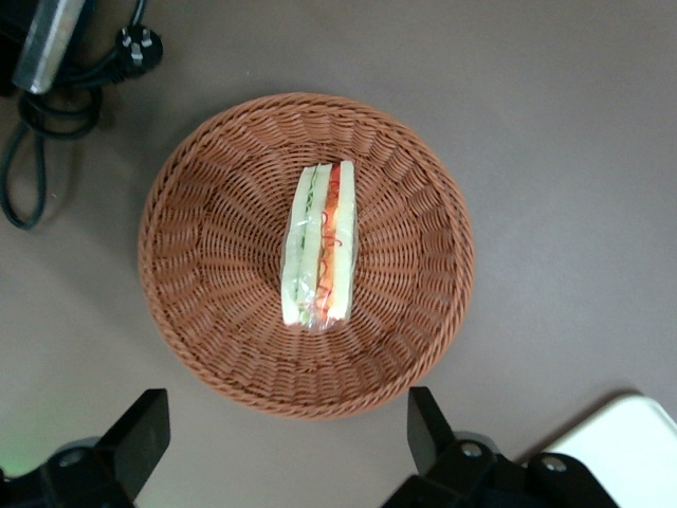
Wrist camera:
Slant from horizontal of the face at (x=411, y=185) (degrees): 61°
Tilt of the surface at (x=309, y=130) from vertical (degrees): 34°
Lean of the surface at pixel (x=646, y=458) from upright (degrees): 89°
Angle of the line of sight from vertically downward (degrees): 13°
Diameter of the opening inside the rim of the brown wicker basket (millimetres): 273 mm
